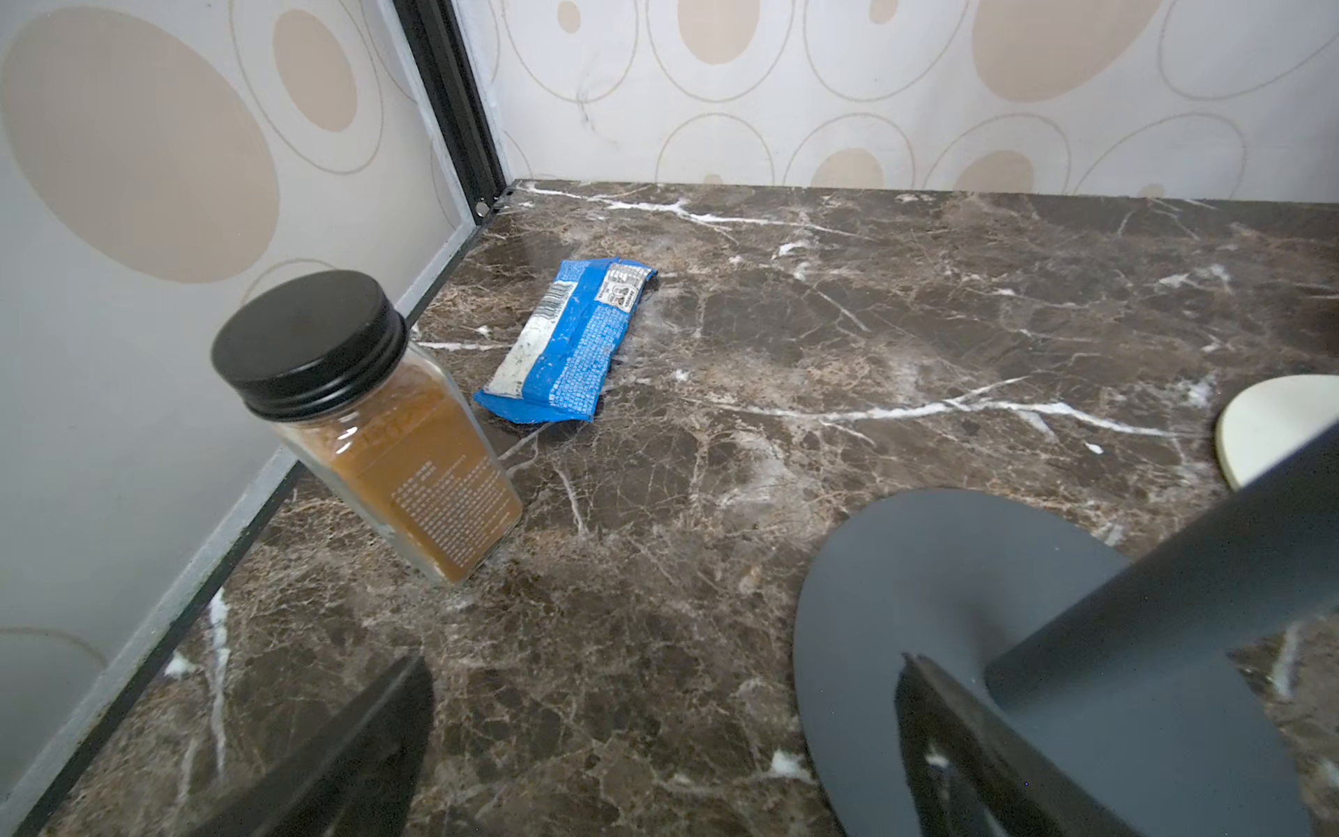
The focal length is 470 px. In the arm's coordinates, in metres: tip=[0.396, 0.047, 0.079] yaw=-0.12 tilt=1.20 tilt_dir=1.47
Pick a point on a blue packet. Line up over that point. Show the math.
Blue packet: at (546, 385)
Where the gripper would land: (678, 747)
Gap right in the image: about -0.061 m
Gap up in the image: about 0.141 m
Image right, in the arm's axes = (cos(yaw), sin(yaw)) = (cos(-0.12), sin(-0.12)) = (0.993, -0.120)
Image up, in the arm's axes = (-sin(yaw), cos(yaw)) = (0.120, 0.993)
Move = gap right * image right + gap up * image up = -0.061 * (0.993, -0.120) + 0.141 * (0.120, 0.993) = (-0.044, 0.147) m
New position = tip + move = (0.396, 0.047) + (-0.044, 0.147) = (0.352, 0.194) m
Length of the move = sqrt((-0.044)^2 + 0.147^2) = 0.153 m
Already lined up (within 0.02 m)? 0.153 >= 0.02, so no
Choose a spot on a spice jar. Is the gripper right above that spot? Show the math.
Spice jar: at (318, 358)
Where the gripper would land: (678, 747)
Gap right in the image: about -0.080 m
Gap up in the image: about 0.059 m
Image right, in the arm's axes = (cos(yaw), sin(yaw)) = (cos(-0.12), sin(-0.12)) = (0.993, -0.120)
Image up, in the arm's axes = (-sin(yaw), cos(yaw)) = (0.120, 0.993)
Move = gap right * image right + gap up * image up = -0.080 * (0.993, -0.120) + 0.059 * (0.120, 0.993) = (-0.072, 0.068) m
New position = tip + move = (0.396, 0.047) + (-0.072, 0.068) = (0.324, 0.115) m
Length of the move = sqrt((-0.072)^2 + 0.068^2) = 0.099 m
Lined up (within 0.02 m)? 0.099 >= 0.02, so no
